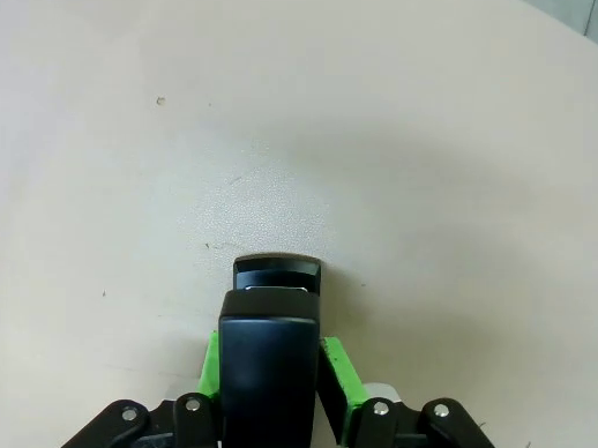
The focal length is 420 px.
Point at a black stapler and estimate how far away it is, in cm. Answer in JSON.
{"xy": [273, 328], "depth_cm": 10.3}
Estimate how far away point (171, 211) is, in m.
0.173
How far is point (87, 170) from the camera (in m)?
0.184
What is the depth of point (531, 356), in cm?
13.7
